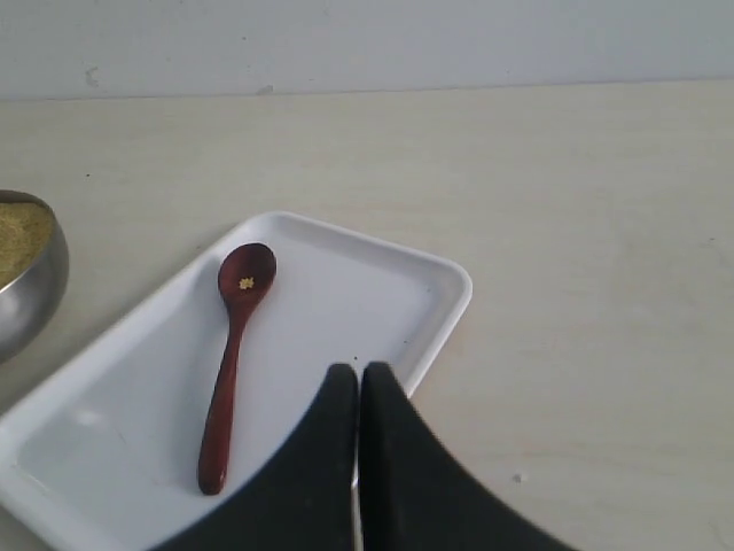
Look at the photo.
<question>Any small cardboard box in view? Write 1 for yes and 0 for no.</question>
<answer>0</answer>
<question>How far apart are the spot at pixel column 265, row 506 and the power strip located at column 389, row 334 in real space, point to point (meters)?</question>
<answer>not found</answer>
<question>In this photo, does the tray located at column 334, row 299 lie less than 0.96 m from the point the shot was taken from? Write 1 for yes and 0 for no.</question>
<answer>1</answer>
